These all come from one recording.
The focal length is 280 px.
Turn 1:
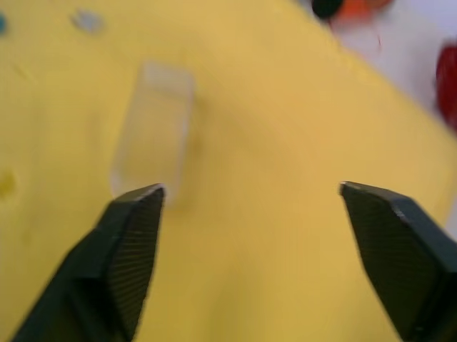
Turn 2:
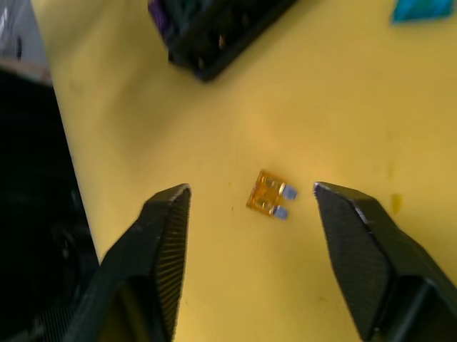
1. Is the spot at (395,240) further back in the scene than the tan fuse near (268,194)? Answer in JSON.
{"value": false}
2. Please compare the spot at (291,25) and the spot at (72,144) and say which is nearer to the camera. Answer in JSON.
{"value": "spot at (291,25)"}
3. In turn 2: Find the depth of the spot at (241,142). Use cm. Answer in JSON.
{"value_cm": 14.1}
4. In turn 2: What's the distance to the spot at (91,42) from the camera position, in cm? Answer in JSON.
{"value_cm": 24.1}
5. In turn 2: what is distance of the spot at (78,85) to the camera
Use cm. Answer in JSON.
{"value_cm": 24.5}
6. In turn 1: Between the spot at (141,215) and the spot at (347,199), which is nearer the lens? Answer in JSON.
{"value": "spot at (141,215)"}
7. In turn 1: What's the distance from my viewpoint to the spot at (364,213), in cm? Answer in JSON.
{"value_cm": 8.6}
